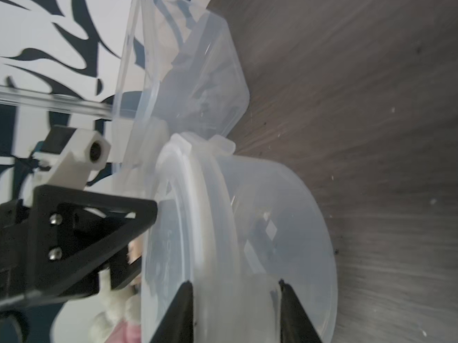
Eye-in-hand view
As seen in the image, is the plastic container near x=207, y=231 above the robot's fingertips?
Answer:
yes
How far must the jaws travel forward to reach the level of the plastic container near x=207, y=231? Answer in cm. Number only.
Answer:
0.6
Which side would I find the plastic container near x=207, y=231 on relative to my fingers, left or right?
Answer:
left
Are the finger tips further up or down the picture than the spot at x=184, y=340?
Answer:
up
